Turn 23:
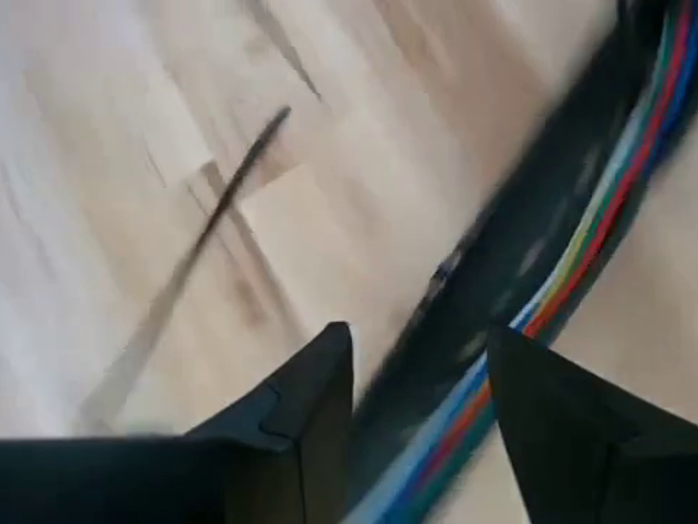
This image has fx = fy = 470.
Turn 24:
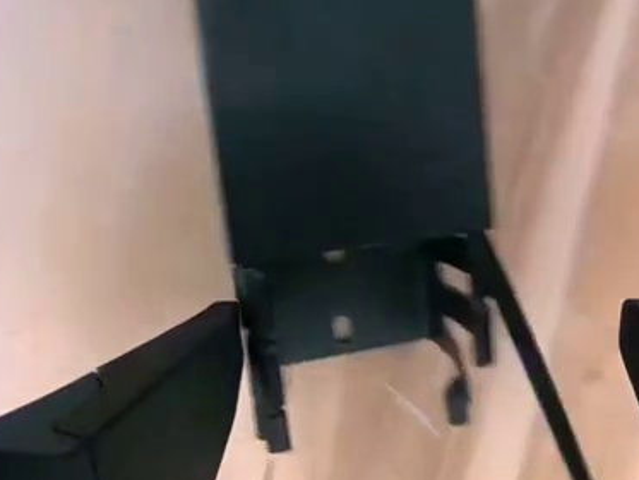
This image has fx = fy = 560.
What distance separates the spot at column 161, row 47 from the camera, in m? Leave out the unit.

0.14

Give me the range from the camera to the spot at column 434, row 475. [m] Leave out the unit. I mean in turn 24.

0.17

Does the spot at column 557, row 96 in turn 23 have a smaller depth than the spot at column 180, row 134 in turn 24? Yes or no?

no

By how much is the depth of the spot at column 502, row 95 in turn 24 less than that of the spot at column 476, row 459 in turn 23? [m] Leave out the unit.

0.06

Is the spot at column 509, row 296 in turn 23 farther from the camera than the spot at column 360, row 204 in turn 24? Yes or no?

yes

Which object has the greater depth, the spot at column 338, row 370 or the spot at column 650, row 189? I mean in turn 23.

spot at column 650, row 189

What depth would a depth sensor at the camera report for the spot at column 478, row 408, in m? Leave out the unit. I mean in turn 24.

0.17

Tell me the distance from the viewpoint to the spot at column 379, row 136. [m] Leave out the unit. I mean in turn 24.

0.10

